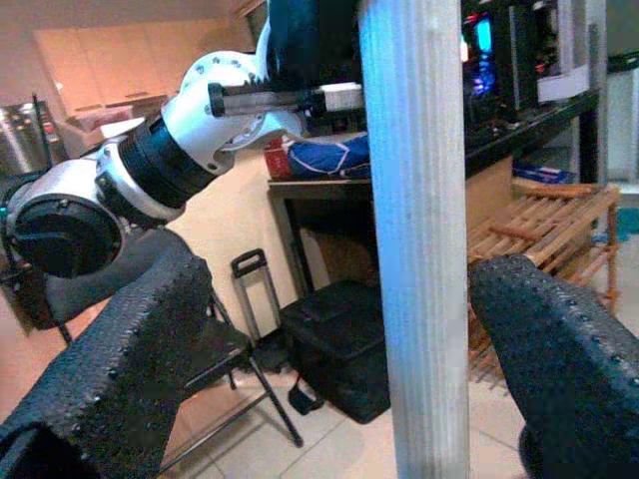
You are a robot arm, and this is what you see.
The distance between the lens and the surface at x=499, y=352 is 3 inches.
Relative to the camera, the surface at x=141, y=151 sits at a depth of 11 inches.
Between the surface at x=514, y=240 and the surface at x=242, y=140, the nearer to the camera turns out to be the surface at x=242, y=140.
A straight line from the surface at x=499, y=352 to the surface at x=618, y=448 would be 1 inch long.
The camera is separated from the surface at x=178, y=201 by 12 inches.
